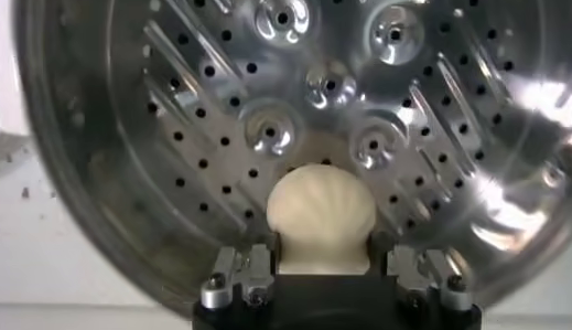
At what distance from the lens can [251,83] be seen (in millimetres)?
238

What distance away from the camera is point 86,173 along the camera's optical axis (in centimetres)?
20.1

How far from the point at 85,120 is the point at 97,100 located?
0.016 metres

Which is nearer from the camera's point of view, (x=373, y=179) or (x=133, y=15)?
(x=133, y=15)

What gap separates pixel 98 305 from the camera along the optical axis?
18.83 inches

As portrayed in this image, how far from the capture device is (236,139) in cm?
25.1

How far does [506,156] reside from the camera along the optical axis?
0.244 m

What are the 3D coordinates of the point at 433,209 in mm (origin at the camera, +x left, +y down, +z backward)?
(-111, 33, -266)

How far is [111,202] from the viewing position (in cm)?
21.1

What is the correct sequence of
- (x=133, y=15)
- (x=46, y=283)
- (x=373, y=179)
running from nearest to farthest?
(x=133, y=15) → (x=373, y=179) → (x=46, y=283)

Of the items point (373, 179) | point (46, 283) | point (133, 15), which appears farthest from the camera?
point (46, 283)

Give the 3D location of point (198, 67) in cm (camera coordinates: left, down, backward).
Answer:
(5.6, -6.3, -23.5)

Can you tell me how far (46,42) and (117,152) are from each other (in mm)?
78

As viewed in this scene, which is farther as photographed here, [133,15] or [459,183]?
[459,183]

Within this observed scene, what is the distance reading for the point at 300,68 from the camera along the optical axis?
23.4cm

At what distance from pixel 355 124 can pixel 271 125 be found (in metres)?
0.057

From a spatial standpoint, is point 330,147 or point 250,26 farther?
point 330,147

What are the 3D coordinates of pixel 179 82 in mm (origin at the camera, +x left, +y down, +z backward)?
(70, -54, -239)

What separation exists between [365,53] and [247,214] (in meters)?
0.142

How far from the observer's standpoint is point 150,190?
24.9cm

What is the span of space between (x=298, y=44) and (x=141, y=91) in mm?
106

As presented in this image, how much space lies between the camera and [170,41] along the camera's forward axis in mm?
229

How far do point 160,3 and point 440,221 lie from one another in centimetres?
24.1
